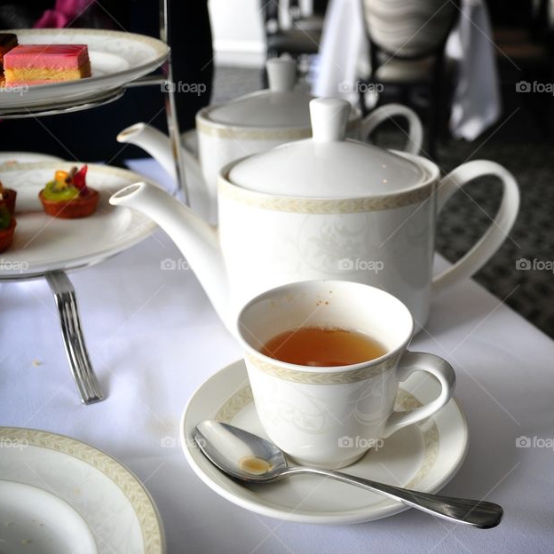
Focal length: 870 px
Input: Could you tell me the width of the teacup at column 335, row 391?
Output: 9.3cm
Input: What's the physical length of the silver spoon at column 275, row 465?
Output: 15.6cm
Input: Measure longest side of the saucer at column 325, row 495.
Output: 14.1cm
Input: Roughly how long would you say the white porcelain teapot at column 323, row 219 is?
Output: 24.2cm
